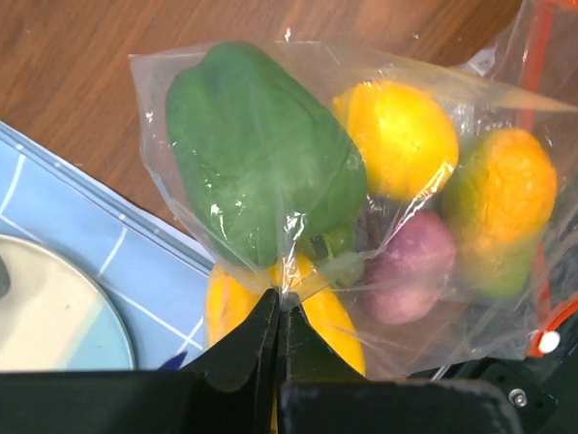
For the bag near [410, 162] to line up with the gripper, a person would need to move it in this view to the left.
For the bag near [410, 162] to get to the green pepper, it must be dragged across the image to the left.
